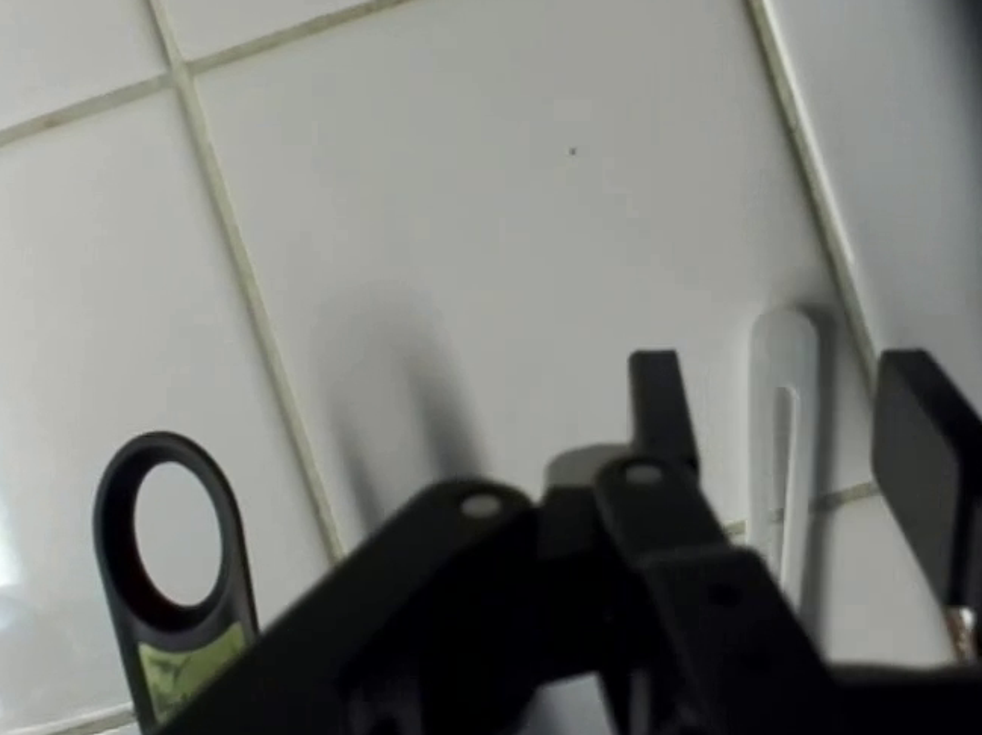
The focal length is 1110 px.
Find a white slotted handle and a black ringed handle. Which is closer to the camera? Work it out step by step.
White slotted handle: pixel (784, 341), depth: about 20.0 cm
Black ringed handle: pixel (179, 616), depth: about 17.4 cm
Compare the depths: 17.4 < 20.0
Closer: black ringed handle
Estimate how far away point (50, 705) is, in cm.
21.1
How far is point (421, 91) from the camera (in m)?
0.204
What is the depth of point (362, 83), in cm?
20.5
